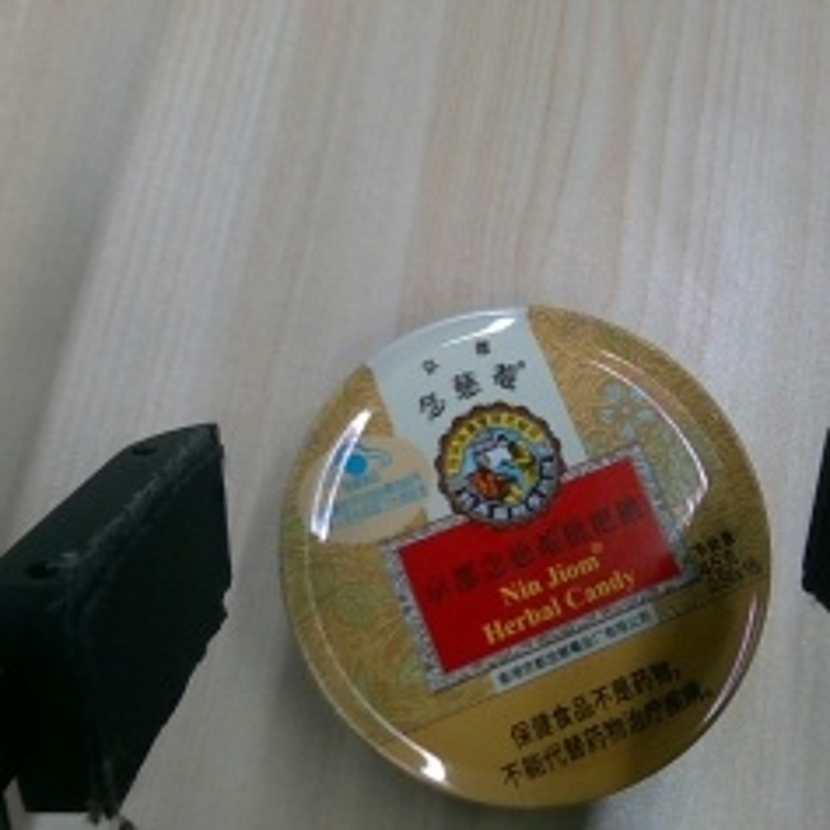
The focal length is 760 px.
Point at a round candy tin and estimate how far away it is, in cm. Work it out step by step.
Location: (527, 551)
Opposite edges: (285, 556), (768, 556)
Size in pixels = 768 - 285 = 483 px
Physical size: about 6.8 cm
Distance from the camera = focal length * physical size / size in pixels = 760 * 6.8 / 483 = 10.7 cm
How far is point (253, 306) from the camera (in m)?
0.137
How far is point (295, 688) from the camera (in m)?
0.123
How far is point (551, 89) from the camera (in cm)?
15.1
